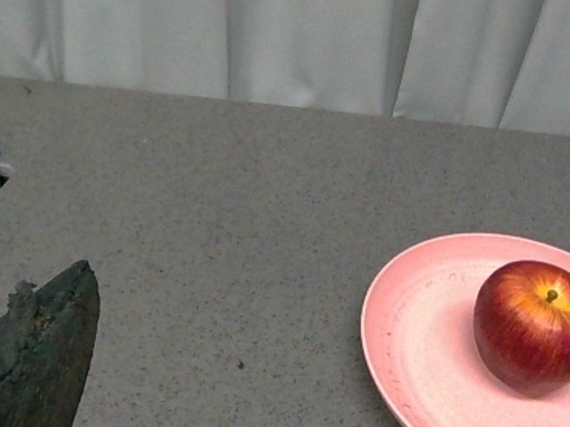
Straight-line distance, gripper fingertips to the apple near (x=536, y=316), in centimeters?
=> Approx. 32 cm
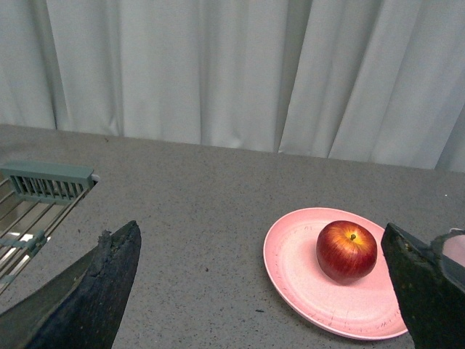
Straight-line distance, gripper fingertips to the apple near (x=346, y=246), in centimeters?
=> Approx. 32 cm
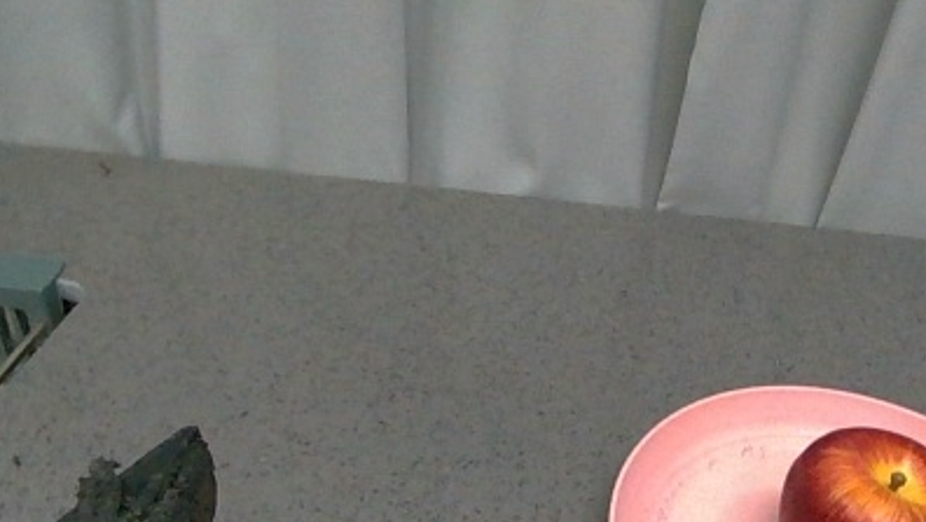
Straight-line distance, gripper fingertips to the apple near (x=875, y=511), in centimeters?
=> Approx. 32 cm
